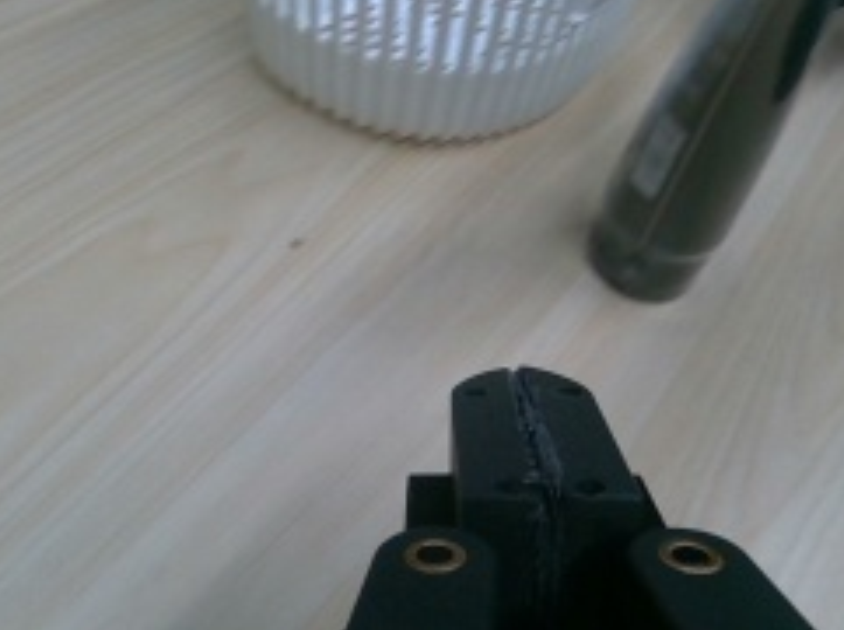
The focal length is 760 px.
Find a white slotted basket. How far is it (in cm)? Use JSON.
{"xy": [439, 50], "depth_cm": 22.3}
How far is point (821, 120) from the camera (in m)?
0.304
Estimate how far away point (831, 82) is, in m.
0.320
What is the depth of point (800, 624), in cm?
6.2
